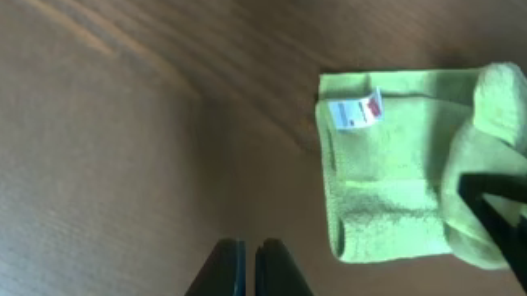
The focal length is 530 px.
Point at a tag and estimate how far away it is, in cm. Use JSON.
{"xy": [356, 112], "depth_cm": 35.7}
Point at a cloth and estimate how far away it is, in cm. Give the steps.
Location: (424, 222)
Endpoints: (426, 71), (437, 252)
Apparent size = sqrt((437 - 426)^2 + (252 - 71)^2) = 181 px
Real size ≈ 12.8 cm
Distance = focal length * real size / apparent size = 530 * 12.8 / 181 = 37.5 cm
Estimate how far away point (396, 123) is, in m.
0.37
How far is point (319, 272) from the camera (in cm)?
33.8
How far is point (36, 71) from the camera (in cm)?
30.9
